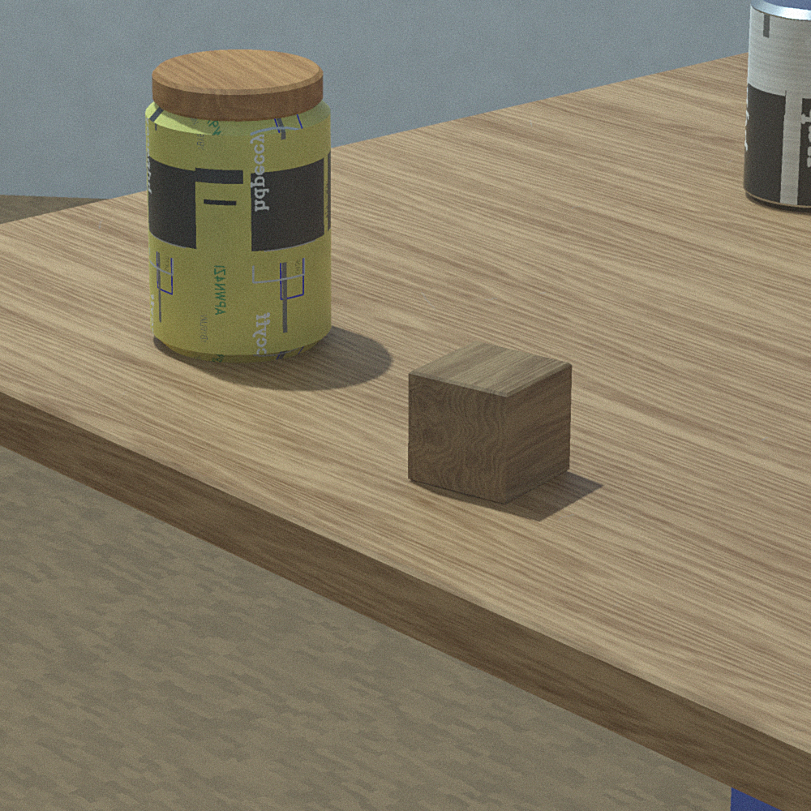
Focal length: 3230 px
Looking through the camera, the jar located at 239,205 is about 1.46 m away.
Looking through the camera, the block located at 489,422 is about 1.32 m away.
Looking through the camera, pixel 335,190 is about 1.76 m away.
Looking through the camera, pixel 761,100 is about 1.72 m away.
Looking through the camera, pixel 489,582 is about 1.26 m away.
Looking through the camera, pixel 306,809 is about 3.03 m away.
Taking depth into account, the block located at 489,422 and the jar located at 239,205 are 0.20 m apart.
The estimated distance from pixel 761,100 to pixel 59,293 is 0.40 m.
